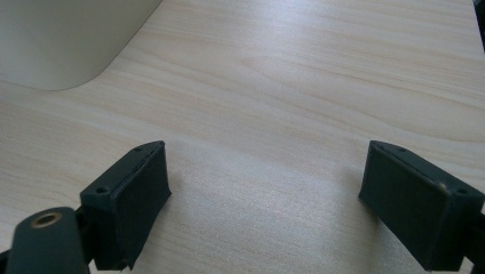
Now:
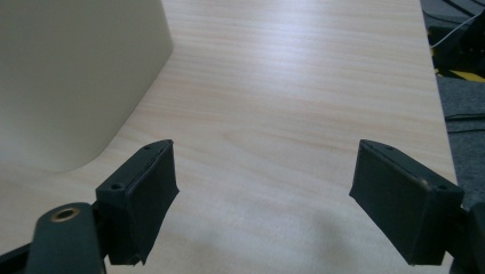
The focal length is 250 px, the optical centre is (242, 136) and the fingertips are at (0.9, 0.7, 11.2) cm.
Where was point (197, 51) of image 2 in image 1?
out of view
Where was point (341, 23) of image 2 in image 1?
out of view
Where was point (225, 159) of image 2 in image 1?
[245, 85]
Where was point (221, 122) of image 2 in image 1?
[238, 48]
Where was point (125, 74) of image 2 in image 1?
out of view
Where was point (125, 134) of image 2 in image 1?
[129, 55]
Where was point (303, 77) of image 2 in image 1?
[327, 7]
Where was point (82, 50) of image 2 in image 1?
out of view
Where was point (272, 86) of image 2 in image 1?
[292, 14]
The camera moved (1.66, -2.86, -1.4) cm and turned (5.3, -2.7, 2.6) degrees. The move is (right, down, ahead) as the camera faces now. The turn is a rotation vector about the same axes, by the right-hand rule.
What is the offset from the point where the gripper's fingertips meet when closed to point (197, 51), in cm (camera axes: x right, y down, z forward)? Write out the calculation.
Match in image 1: out of view, so can't triangulate
Estimated depth ≈ 20.6 cm
Right of the camera = (x - centre x) × depth / focal length = (197 - 242) × 20.6 / 250 = -3.7 cm
Down from the camera = (y - centre y) × depth / focal length = (51 - 136) × 20.6 / 250 = -7.0 cm
Offset = (right, down, depth) - fingertips = (-3.7, -7.0, 20.6) - (0.9, 0.7, 11.2) = (-4.6, -7.7, 9.4) cm
Between the fingers? no
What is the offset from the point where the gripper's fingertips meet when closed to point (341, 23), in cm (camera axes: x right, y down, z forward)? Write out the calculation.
Match in image 1: out of view, so can't triangulate
Estimated depth ≈ 21.6 cm
Right of the camera ≈ 8.7 cm
Down from the camera ≈ -9.9 cm
Offset = (right, down, depth) - fingertips = (8.7, -9.9, 21.6) - (0.9, 0.7, 11.2) = (7.8, -10.6, 10.4) cm
Between the fingers? no
